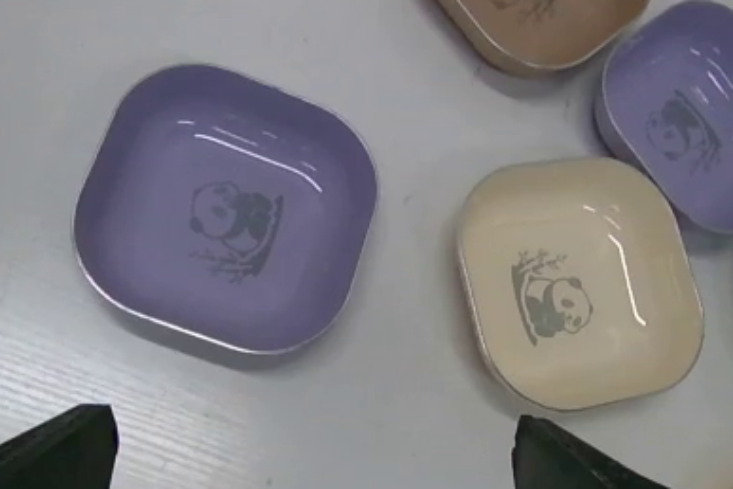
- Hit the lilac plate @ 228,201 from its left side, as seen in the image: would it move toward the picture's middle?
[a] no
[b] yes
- [b] yes
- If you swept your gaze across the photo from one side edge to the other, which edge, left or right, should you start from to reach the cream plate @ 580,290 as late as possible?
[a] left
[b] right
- [a] left
